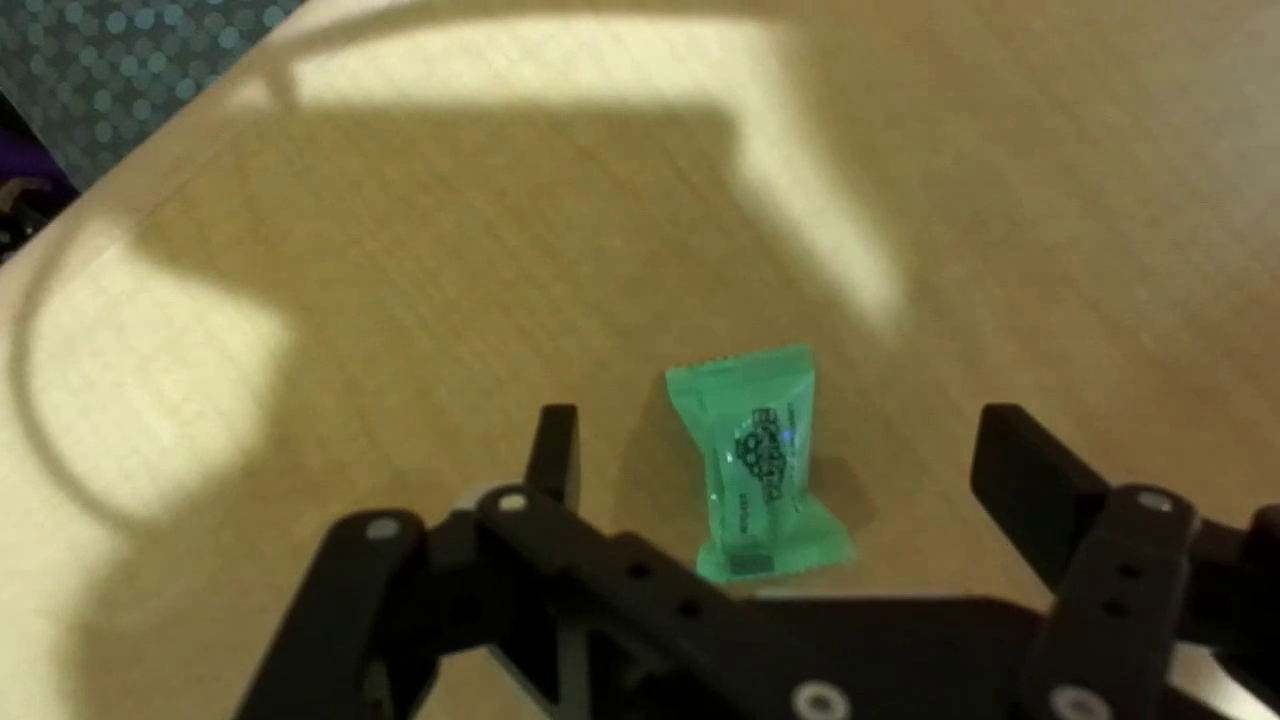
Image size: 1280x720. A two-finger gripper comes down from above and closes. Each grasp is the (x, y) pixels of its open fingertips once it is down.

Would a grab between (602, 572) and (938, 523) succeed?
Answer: Yes

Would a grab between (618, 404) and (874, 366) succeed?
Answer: No

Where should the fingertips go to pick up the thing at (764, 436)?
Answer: [[611, 521], [922, 506]]

